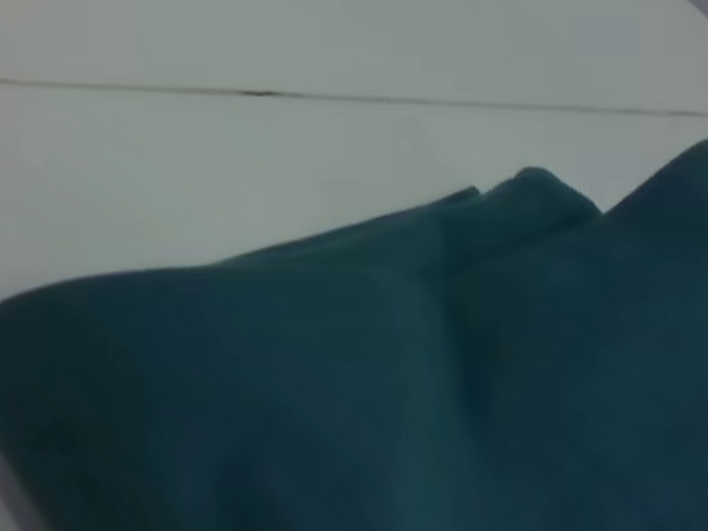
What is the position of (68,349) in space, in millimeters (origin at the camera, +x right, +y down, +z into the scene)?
(-60, 18, 243)

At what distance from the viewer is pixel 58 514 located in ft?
0.752

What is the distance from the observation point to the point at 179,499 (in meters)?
0.229

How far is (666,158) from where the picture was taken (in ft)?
1.835

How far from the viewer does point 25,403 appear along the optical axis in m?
0.237

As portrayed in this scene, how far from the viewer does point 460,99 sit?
490mm

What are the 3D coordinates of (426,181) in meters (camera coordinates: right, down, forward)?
(0.026, -0.030, 0.420)

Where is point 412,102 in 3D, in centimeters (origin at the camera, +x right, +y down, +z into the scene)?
(2.3, -6.4, 46.4)

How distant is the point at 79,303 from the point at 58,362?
0.60 inches

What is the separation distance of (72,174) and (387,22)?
0.232 meters

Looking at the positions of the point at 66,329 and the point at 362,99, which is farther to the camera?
the point at 362,99

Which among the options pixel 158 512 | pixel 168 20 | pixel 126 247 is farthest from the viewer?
pixel 168 20

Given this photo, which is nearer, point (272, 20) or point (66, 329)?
point (66, 329)

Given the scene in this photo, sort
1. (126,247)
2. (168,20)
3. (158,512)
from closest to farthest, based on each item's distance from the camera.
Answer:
1. (158,512)
2. (126,247)
3. (168,20)

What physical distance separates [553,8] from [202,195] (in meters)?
0.358

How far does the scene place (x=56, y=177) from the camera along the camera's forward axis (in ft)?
1.021

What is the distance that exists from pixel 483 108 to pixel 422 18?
0.214ft

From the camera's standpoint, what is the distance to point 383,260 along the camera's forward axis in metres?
0.353

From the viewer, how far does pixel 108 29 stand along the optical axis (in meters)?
0.384

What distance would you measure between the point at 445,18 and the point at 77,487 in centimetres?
37.0

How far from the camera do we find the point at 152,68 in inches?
15.01

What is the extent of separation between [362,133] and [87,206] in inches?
5.46
